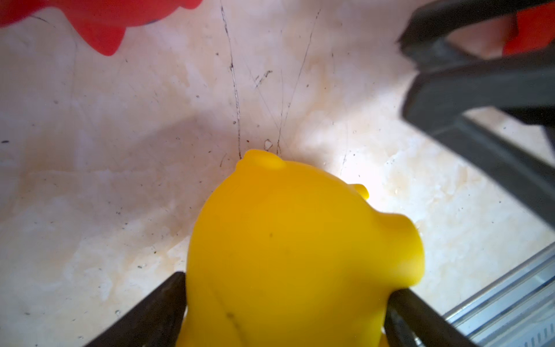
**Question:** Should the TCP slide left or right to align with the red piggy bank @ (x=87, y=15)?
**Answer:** Left!

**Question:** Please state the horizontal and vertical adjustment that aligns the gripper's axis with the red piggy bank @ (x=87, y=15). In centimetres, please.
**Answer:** 7.8 centimetres left; 10.6 centimetres up.

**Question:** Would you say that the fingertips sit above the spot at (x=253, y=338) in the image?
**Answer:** Yes.

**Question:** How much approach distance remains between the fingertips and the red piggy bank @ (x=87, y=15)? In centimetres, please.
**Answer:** 3.5 centimetres forward.

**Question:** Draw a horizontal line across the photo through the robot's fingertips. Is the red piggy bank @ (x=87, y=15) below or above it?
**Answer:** Above.

